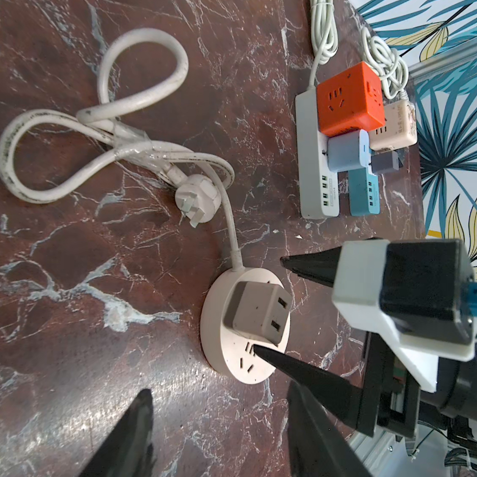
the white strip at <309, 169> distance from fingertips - 13.0 inches.
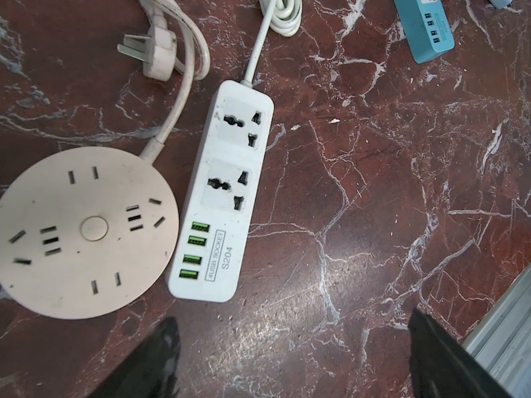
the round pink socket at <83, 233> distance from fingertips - 6.4 inches.
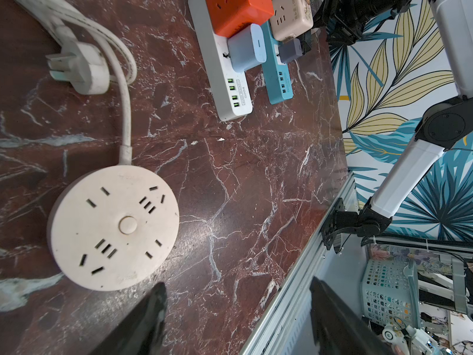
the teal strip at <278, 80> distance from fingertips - 14.6 inches.
